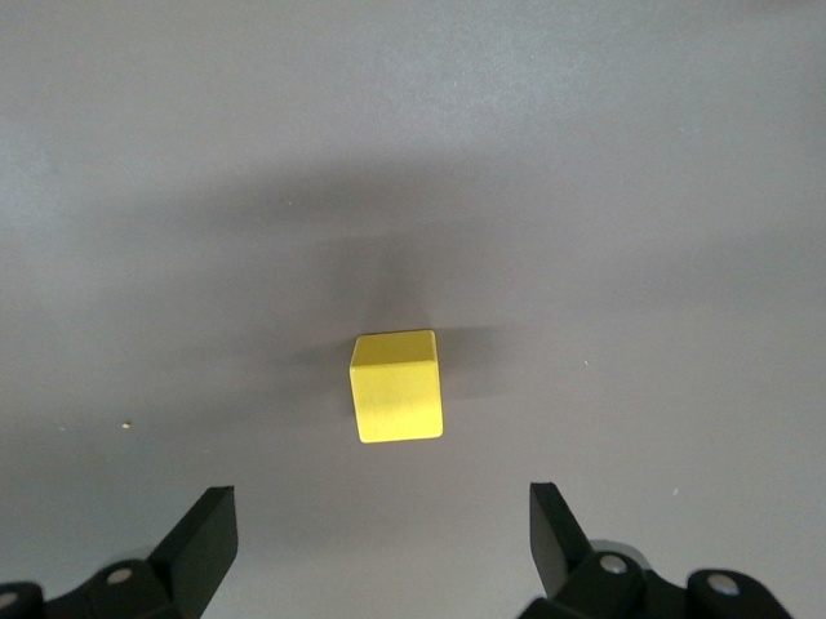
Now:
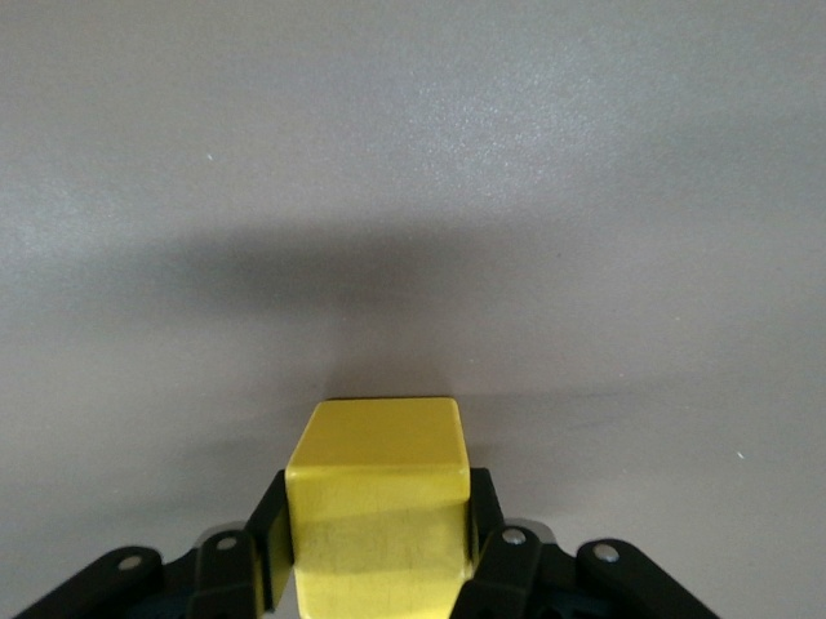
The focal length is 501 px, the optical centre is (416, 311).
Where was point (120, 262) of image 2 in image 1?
[244, 256]
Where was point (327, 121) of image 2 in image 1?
[360, 178]
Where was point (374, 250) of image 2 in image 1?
[387, 248]
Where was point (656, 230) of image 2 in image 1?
[543, 235]
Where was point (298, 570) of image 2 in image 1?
[358, 416]
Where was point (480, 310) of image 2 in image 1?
[446, 280]
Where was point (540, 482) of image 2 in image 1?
[482, 376]
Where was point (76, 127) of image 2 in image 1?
[219, 181]
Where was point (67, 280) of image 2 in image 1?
[214, 266]
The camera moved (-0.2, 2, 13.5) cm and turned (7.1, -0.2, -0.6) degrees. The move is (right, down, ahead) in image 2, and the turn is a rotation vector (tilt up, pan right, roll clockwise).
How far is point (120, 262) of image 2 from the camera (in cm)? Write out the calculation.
Match in image 1: (244, 256)
Lens distortion: small
Corrected for the turn = (244, 256) rotated by (-7.1, 0.2, 0.6) degrees = (247, 317)
Disparity in x = 247 − 120 = 127 px
Pixels from centre = 247 − 416 = -169 px
Depth = (focal length × move right − pixels from centre × move ahead) ÷ disparity = (501 × (-0.2) − (-169) × 13.5) ÷ 127 = (-100.2 − (-2281.5)) ÷ 127 = 2181.3 ÷ 127 = 17.2 cm
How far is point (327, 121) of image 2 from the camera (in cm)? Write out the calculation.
Match in image 1: (360, 178)
Lens distortion: small
Corrected for the turn = (360, 178) rotated by (-7.1, 0.2, 0.6) degrees = (364, 242)
Disparity in y = 242 − 121 = 121 px
Pixels from centre = 242 − 311 = -69 px
Depth = (focal length × move down − pixels from centre × move ahead) ÷ disparity = (501 × 2 − (-69) × 13.5) ÷ 121 = (1002 − (-931.5)) ÷ 121 = 1933.5 ÷ 121 = 16.0 cm
